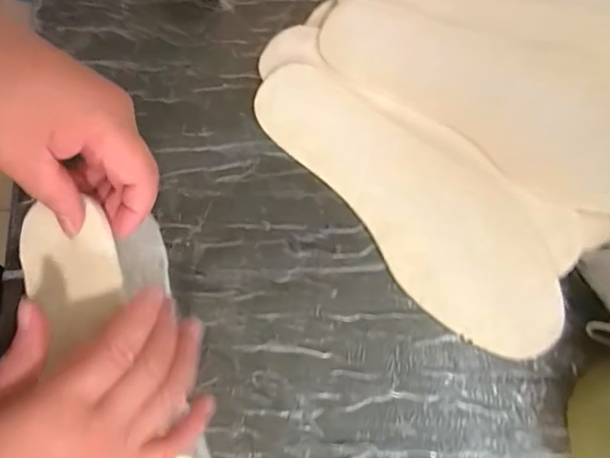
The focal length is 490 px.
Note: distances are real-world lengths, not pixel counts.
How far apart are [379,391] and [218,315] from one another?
0.403 feet

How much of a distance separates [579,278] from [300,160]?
8.35 inches

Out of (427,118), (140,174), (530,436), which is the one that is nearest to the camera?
(140,174)

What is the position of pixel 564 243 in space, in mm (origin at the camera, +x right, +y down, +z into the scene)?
(176, 10, 350)

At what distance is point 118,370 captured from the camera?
23.2 cm

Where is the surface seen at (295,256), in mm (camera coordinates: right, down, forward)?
(-8, 20, 366)

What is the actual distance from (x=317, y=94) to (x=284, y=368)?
0.21 m

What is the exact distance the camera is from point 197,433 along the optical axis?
0.878 ft

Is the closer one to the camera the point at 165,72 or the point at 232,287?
the point at 232,287

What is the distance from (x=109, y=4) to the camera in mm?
420

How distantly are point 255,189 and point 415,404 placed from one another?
19.0 centimetres

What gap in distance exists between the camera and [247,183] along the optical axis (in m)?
0.38

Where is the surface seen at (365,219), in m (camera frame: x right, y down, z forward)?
(0.044, -0.007, 0.373)

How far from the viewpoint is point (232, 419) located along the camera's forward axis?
1.083 ft

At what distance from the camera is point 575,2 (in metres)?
0.37

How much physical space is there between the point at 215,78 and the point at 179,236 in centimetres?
13.8

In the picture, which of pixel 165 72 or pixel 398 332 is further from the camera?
pixel 165 72

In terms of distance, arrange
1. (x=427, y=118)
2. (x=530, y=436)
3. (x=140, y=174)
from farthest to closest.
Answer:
(x=427, y=118) > (x=530, y=436) > (x=140, y=174)

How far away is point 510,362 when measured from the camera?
13.58 inches

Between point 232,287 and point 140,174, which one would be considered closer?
point 140,174

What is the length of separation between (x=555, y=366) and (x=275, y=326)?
19.0cm

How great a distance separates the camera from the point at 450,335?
1.150 feet

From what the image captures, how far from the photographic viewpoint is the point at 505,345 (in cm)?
34.7
